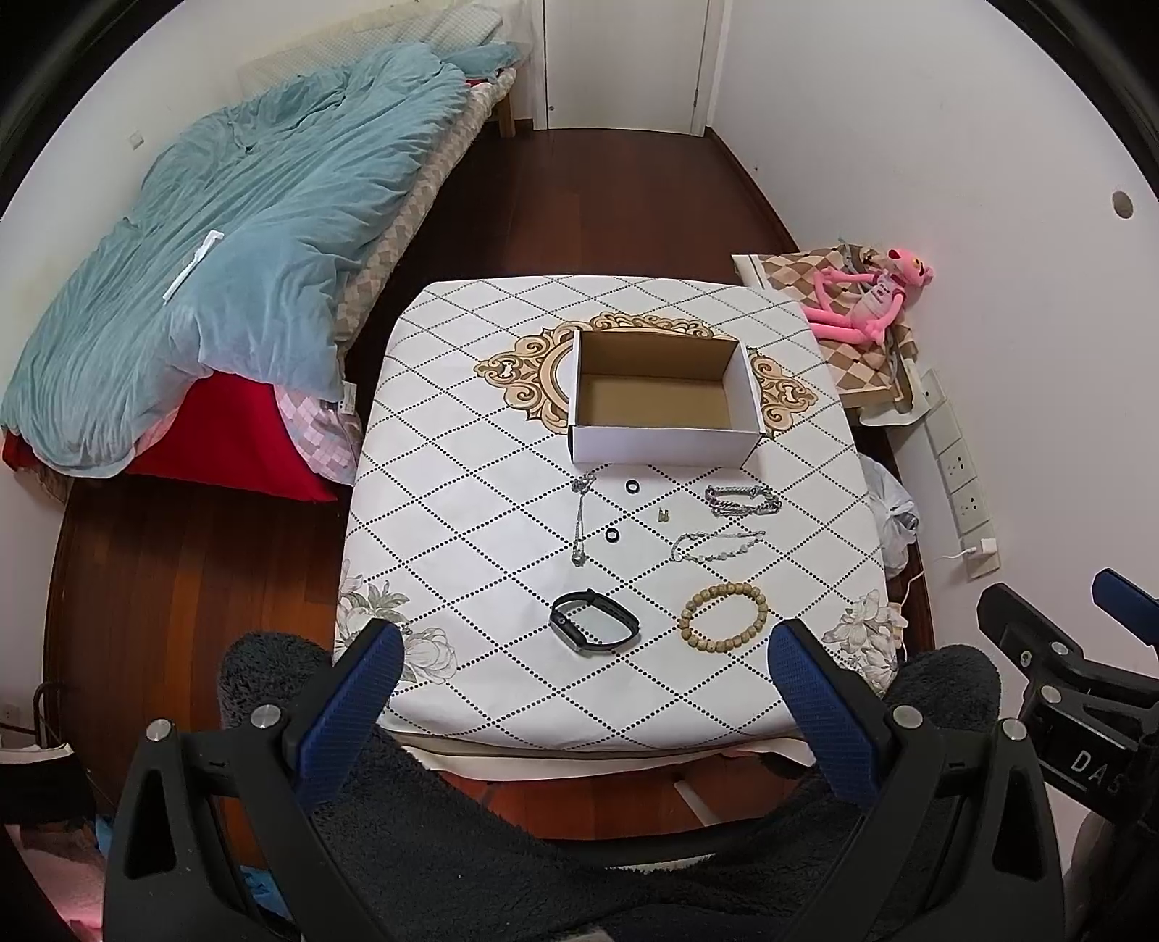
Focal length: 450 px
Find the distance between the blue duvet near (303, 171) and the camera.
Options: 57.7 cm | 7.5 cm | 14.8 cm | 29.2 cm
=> 57.7 cm
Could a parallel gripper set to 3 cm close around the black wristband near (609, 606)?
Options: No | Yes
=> No
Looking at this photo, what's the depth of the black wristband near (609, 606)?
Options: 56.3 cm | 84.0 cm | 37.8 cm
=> 37.8 cm
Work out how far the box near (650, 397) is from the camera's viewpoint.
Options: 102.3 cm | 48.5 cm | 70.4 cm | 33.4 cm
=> 48.5 cm
